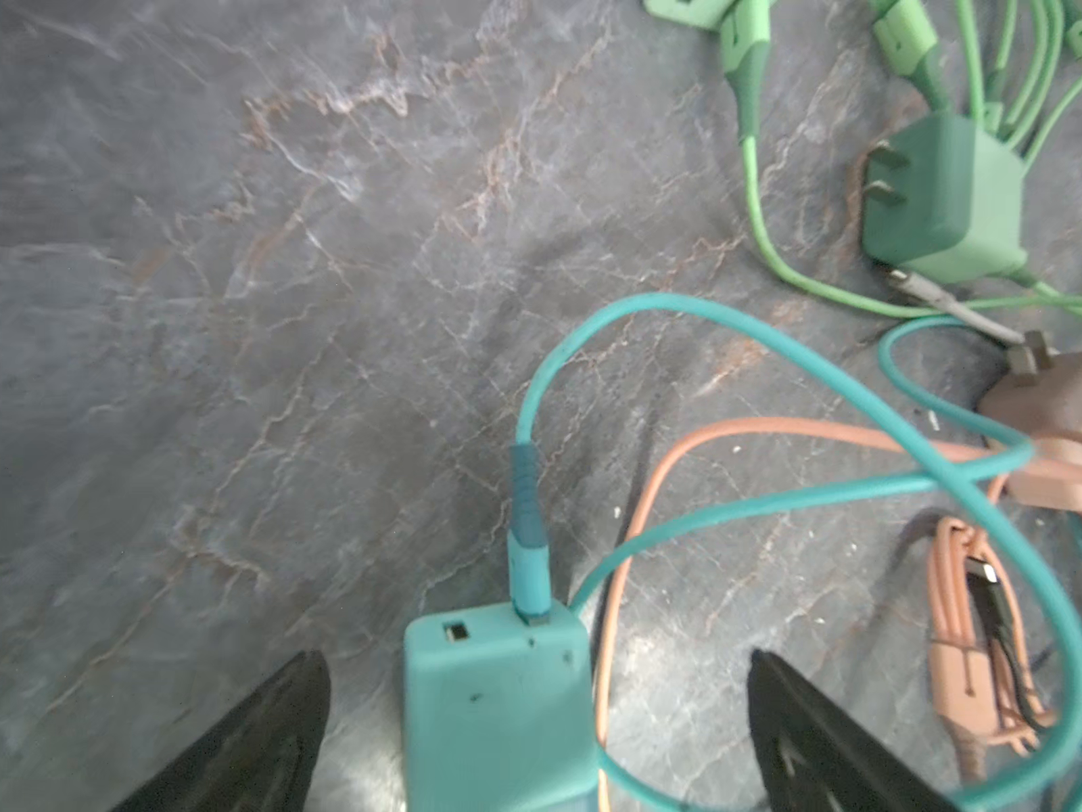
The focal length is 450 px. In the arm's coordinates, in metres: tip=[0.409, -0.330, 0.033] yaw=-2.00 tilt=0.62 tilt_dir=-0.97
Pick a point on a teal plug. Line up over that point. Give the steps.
Teal plug: pixel (497, 709)
Spot straight below the gripper: (539, 667)
Gap right in the picture ≈ -0.010 m
Gap up in the picture ≈ -0.005 m
Picture right, in the arm's axes = (cos(yaw), sin(yaw)) = (cos(-2.00), sin(-2.00)) = (-0.416, -0.909)
Picture up, in the arm's axes = (-sin(yaw), cos(yaw)) = (0.909, -0.416)
Move = gap right · picture right + gap up · picture up = -0.010 · (-0.416, -0.909) + (-0.005) · (0.909, -0.416) = (0.000, 0.011) m
Target = tip + move = (0.409, -0.330) + (0.000, 0.011) = (0.409, -0.319) m
Distance to move = √(0.000² + 0.011²) = 0.011 m
Lined up to begin with (within 0.02 m)? 0.011 < 0.02, so yes
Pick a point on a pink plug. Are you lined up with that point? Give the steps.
Pink plug: pixel (1060, 415)
Spot straight below the gripper: (539, 667)
Gap right in the picture ≈ 0.208 m
Gap up in the picture ≈ 0.051 m
Picture right, in the arm's axes = (cos(yaw), sin(yaw)) = (cos(-2.00), sin(-2.00)) = (-0.416, -0.909)
Picture up, in the arm's axes = (-sin(yaw), cos(yaw)) = (0.909, -0.416)
Move = gap right · picture right + gap up · picture up = 0.208 · (-0.416, -0.909) + 0.051 · (0.909, -0.416) = (-0.040, -0.210) m
Target = tip + move = (0.409, -0.330) + (-0.040, -0.210) = (0.369, -0.540) m
Distance to move = √((-0.040)² + (-0.210)²) = 0.214 m
Lined up (within 0.02 m)? 0.214 ≥ 0.02, so no
